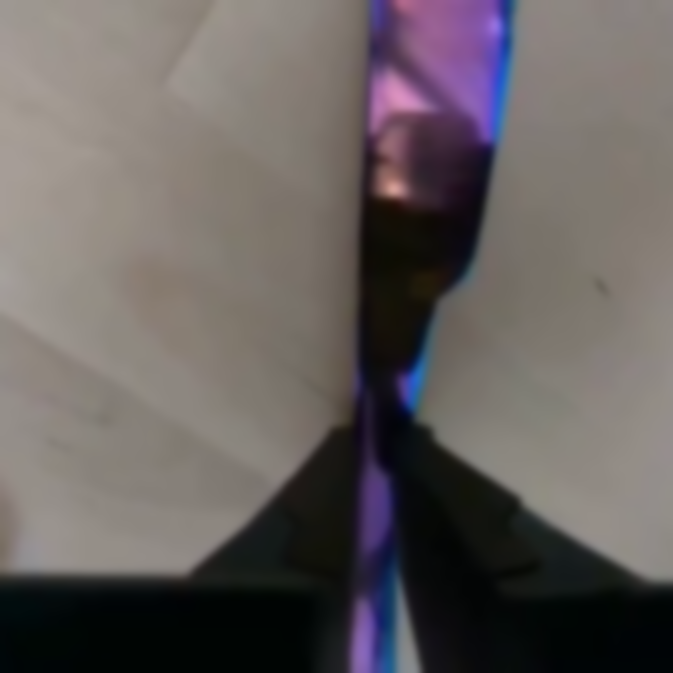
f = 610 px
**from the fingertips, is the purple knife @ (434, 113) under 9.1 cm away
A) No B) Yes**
B

